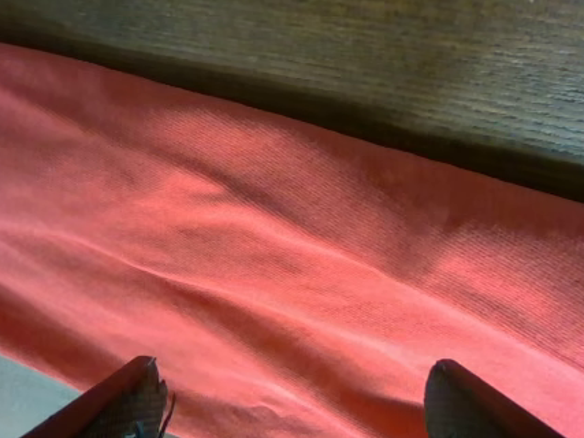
> what is distance of the surface at (327, 167) to the camera
A) 214 millimeters
B) 407 millimeters
C) 59 millimeters
D) 112 millimeters
D) 112 millimeters
> In this picture, how far from the camera is the surface at (29, 271)?
A) 311 millimeters
B) 173 millimeters
C) 96 millimeters
D) 559 millimeters
B) 173 millimeters
> What's the distance to the surface at (153, 30) from the camera position?
A) 123 millimeters
B) 338 millimeters
C) 204 millimeters
D) 74 millimeters
A) 123 millimeters
> How far is the surface at (157, 6) from me, looking through this camera?
A) 120 millimeters
B) 71 millimeters
A) 120 millimeters
> Distance from the surface at (157, 6) to the surface at (327, 167)?
A) 29 millimeters
B) 13 millimeters
C) 141 millimeters
D) 64 millimeters
D) 64 millimeters
